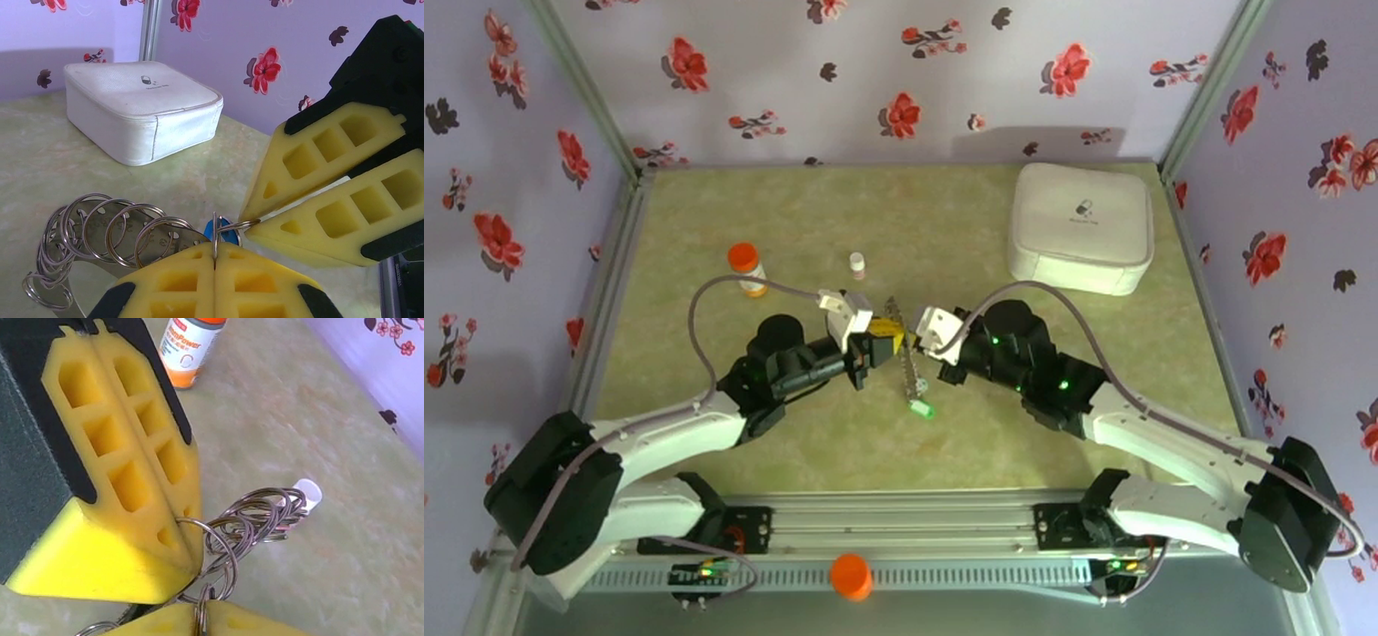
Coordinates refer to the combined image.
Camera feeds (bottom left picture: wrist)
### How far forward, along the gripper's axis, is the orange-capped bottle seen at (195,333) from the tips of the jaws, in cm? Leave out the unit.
35.9

